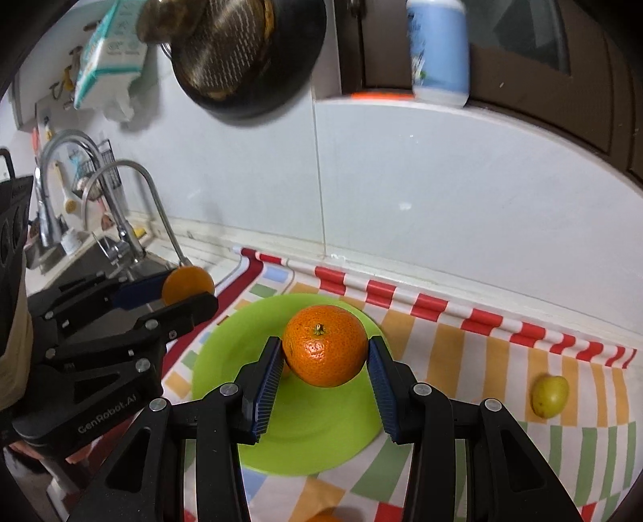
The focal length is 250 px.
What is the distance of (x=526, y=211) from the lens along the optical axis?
0.184m

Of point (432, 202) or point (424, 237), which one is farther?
point (424, 237)

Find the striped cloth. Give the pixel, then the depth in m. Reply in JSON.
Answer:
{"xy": [461, 361], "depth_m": 0.249}

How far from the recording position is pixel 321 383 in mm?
105

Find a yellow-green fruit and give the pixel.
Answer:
[549,395]

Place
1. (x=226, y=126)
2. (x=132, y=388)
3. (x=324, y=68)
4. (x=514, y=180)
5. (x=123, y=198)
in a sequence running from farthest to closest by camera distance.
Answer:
(x=123, y=198), (x=226, y=126), (x=324, y=68), (x=514, y=180), (x=132, y=388)

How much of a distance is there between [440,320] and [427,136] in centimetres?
22.0

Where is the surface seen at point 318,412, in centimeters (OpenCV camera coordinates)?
(-0.7, 13.4, 21.9)

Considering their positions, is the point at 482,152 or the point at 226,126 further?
the point at 226,126

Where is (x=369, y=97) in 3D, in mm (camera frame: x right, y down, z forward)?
(46, -187, 206)

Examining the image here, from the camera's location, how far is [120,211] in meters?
0.423

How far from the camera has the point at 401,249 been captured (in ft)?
0.944

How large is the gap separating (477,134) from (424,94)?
0.210 feet

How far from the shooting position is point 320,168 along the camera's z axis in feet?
0.873

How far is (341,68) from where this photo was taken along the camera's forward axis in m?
0.226

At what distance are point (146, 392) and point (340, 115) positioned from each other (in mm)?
269

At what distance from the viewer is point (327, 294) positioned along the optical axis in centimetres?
35.0

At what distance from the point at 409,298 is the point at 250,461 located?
0.251 m

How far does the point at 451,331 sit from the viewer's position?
0.283 meters
